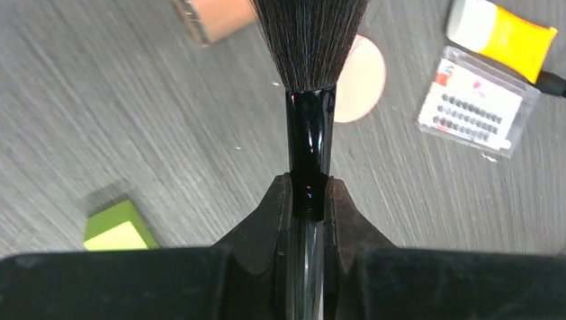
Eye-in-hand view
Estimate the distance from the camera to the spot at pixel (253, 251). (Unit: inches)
About 3.2 inches.
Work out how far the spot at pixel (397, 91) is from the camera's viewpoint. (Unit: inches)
About 10.7 inches.
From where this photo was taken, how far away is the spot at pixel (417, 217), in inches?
About 12.9 inches.
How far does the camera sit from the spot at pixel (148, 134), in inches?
About 8.6 inches.
